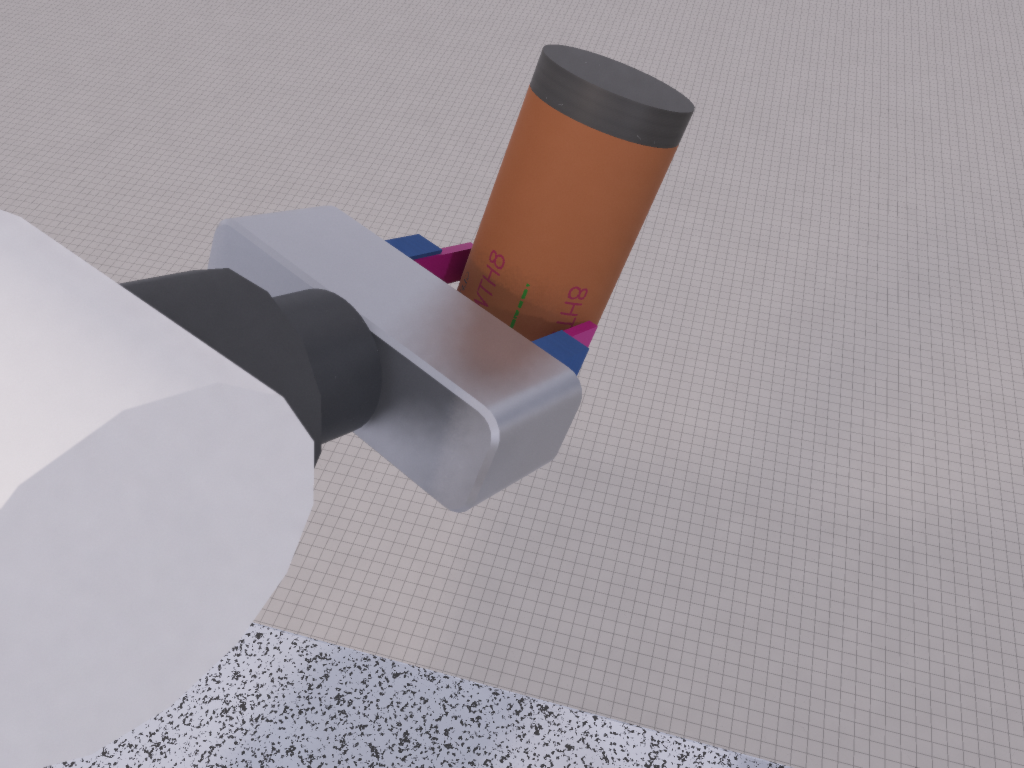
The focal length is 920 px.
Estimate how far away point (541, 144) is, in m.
0.366
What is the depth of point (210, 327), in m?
0.251
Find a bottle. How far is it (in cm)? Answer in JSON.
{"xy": [572, 190], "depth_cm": 36.6}
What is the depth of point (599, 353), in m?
2.022
